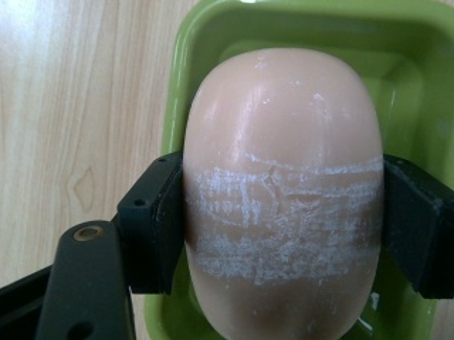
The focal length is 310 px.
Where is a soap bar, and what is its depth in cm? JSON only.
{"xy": [283, 146], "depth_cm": 6.4}
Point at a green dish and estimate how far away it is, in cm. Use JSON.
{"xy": [407, 41], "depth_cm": 9.3}
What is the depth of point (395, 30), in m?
0.09
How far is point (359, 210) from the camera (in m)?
0.07
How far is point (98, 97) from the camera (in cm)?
13.8
